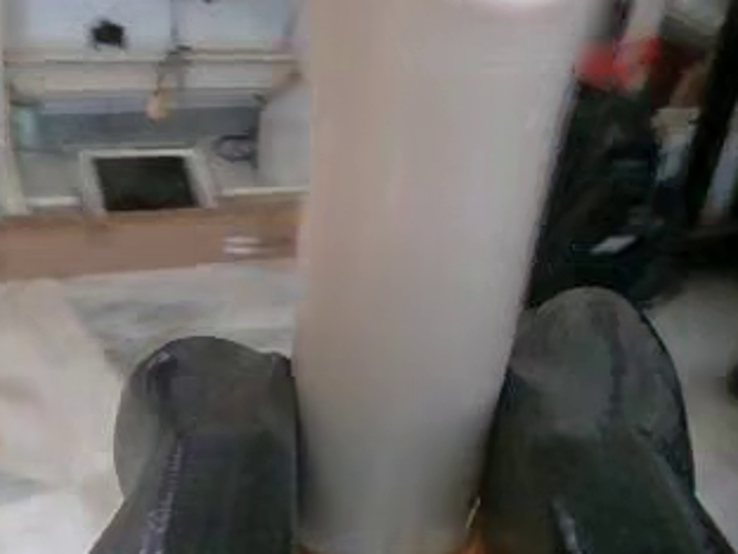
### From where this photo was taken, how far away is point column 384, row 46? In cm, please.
Roughly 7 cm

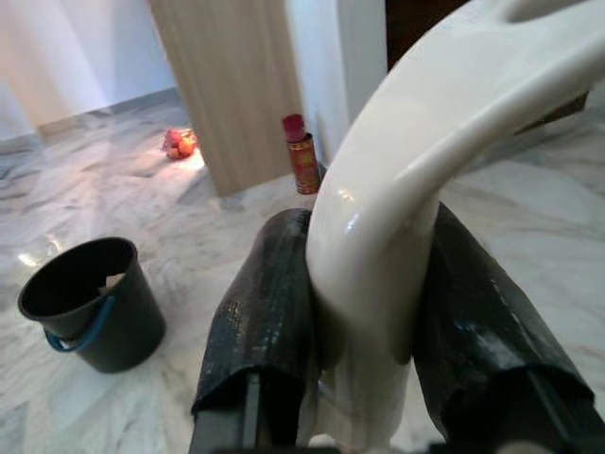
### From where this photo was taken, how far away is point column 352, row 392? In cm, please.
Roughly 8 cm

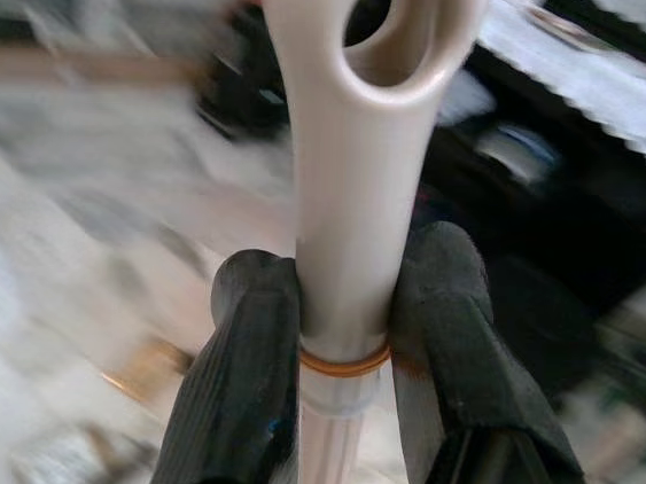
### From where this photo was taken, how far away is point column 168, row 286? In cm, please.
Roughly 107 cm

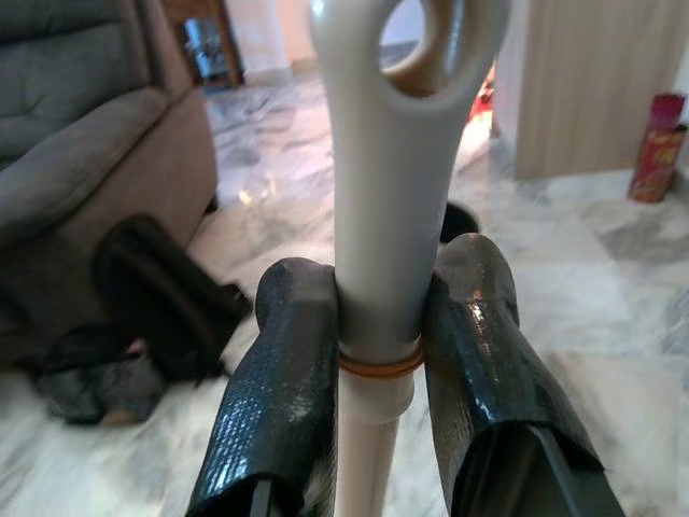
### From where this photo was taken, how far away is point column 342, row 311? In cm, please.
Roughly 9 cm

